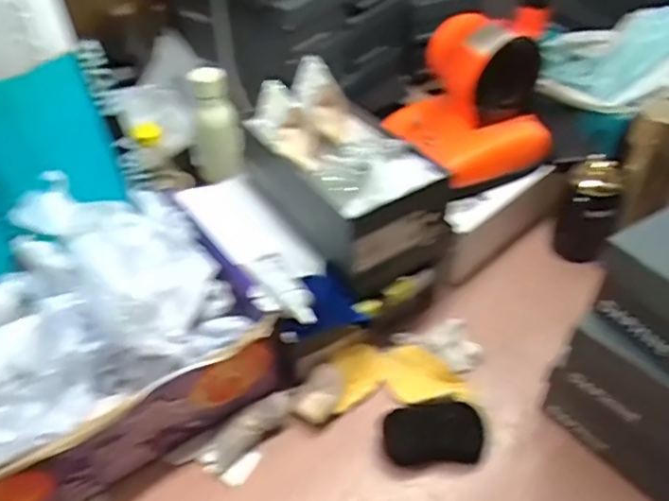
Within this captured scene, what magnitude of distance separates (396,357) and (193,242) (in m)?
0.30

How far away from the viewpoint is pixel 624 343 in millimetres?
603

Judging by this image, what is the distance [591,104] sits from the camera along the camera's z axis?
1.02 meters

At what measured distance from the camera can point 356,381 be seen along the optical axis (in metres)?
0.78

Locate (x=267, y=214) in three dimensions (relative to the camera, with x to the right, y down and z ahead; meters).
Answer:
(-0.096, -0.052, 0.875)

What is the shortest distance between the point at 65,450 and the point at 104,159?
0.36 meters

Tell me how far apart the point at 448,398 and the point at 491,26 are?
49.0cm

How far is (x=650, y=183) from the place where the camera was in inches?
36.73

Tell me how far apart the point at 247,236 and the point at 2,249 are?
31.6cm

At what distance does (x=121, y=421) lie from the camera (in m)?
0.64

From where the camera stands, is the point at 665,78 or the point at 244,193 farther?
the point at 665,78

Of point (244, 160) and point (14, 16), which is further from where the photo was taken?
point (244, 160)

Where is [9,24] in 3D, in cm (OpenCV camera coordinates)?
(-34.9, -24.3, 65.0)

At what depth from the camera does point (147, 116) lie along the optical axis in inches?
40.48

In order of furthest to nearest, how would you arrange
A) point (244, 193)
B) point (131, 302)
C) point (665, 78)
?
point (665, 78) > point (244, 193) > point (131, 302)

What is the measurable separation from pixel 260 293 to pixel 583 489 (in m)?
0.42

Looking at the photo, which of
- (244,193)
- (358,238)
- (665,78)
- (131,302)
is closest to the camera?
(131,302)

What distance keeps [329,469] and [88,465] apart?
0.886ft

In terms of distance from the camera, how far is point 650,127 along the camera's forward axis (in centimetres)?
83.9

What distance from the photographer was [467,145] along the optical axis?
3.141 feet

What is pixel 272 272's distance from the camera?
78.9 cm

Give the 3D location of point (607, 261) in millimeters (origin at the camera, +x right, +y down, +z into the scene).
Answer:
(257, 10, 591)

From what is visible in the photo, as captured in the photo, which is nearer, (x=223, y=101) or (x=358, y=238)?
(x=358, y=238)
